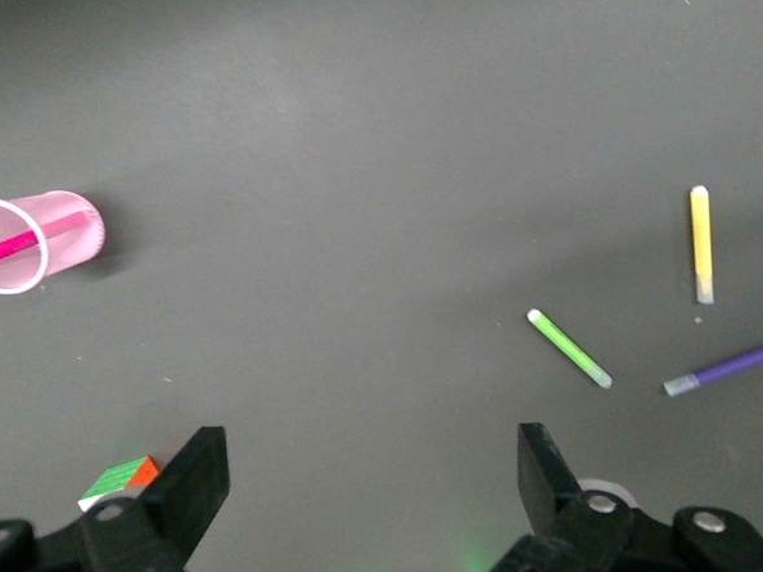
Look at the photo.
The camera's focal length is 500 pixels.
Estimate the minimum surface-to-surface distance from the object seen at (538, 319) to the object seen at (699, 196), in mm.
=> around 131 millimeters
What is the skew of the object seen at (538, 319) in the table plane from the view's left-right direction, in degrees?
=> around 42 deg
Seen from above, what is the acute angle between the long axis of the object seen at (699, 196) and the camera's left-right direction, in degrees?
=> around 76 deg
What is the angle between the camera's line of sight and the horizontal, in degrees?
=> around 72 deg
